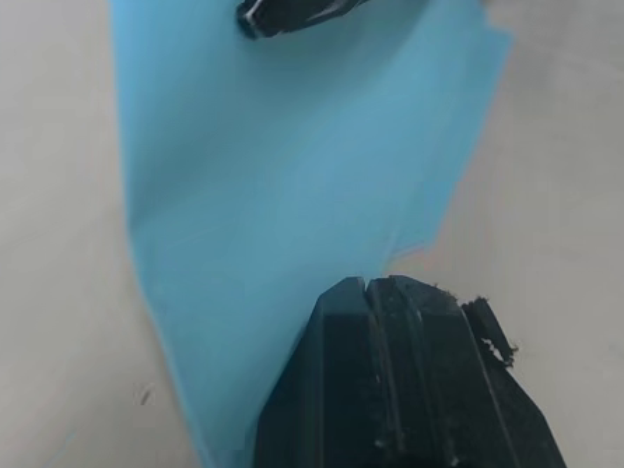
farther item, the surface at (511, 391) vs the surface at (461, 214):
surface at (461, 214)
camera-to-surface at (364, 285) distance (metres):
0.080
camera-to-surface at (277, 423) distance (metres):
0.064
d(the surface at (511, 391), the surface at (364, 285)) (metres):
0.025
